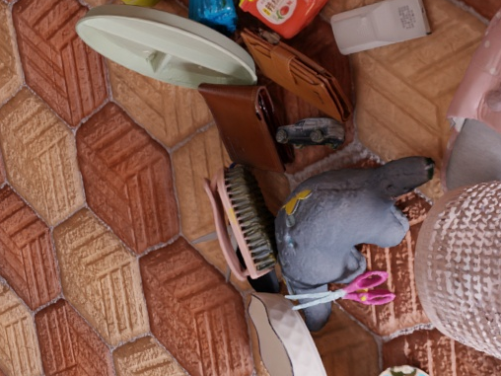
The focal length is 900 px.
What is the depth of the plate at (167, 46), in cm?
111.1
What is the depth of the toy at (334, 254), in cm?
106.7
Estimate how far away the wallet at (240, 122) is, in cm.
114.4
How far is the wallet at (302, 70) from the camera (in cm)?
105.2
